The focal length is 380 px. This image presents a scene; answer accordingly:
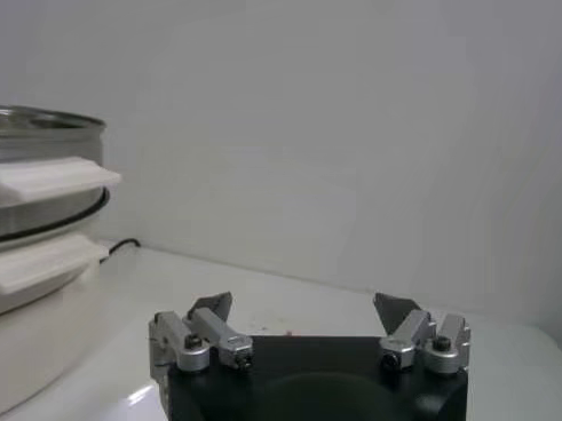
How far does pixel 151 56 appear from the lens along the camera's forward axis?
564mm

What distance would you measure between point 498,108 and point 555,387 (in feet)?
1.08

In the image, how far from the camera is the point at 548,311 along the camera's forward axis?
51.0 cm

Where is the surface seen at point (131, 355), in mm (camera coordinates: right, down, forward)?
(-151, 146, 377)

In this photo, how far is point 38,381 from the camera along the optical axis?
0.31m

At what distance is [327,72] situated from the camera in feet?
1.65

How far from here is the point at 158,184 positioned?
0.60 m

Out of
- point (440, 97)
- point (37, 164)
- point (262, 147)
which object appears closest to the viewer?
point (37, 164)

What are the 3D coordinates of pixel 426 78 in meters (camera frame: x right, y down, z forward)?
(0.186, -0.169, 0.475)

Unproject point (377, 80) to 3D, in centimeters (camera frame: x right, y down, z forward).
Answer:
(12.7, -17.1, 49.0)

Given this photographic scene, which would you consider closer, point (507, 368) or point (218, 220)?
point (507, 368)

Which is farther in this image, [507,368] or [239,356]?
[507,368]

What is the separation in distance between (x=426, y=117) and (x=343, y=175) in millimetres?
132

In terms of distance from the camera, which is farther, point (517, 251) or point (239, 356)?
point (517, 251)

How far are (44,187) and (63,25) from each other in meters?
0.49

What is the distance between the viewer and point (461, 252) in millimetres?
517

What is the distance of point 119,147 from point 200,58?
7.73 inches

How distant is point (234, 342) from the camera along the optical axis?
0.484 ft

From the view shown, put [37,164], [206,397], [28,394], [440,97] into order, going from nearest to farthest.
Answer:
[206,397] < [37,164] < [28,394] < [440,97]

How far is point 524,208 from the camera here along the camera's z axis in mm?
484

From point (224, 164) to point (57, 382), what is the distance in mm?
344

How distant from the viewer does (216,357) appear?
5.79 inches

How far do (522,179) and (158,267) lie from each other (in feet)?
1.72
